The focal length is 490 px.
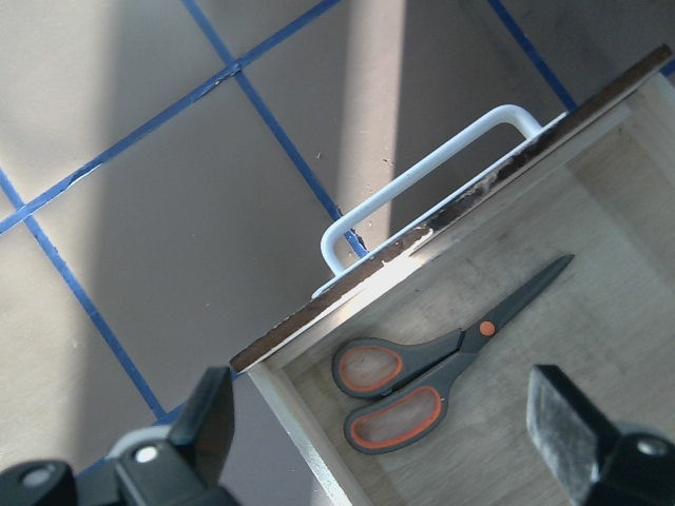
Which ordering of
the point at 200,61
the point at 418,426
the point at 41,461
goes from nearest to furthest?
the point at 41,461 → the point at 418,426 → the point at 200,61

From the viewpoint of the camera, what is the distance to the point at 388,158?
454 millimetres

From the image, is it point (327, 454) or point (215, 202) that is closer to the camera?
point (327, 454)

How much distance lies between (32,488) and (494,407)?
0.951ft

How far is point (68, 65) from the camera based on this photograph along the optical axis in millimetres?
466

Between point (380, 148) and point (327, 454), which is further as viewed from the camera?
point (380, 148)

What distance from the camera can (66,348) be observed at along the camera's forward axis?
431 millimetres

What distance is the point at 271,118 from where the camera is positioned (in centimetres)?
45.8

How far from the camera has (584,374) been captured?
321 mm

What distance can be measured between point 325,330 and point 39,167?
334 millimetres

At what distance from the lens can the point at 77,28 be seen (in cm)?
47.0

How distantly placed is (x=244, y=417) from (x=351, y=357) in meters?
0.15

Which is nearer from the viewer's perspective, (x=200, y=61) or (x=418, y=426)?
(x=418, y=426)

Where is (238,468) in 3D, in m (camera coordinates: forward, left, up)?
(0.426, 0.090, -0.190)

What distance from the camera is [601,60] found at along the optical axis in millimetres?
463

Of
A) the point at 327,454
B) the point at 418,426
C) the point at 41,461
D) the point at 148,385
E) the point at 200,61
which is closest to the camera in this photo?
the point at 41,461

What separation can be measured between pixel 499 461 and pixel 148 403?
29.4 cm

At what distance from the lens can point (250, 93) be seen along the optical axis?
461mm

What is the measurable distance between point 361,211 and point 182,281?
0.607ft

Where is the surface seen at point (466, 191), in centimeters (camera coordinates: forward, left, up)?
(28.1, -7.2, 3.5)

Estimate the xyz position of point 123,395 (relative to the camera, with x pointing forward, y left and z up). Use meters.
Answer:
(0.428, 0.192, -0.127)

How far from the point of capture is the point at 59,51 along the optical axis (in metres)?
0.47
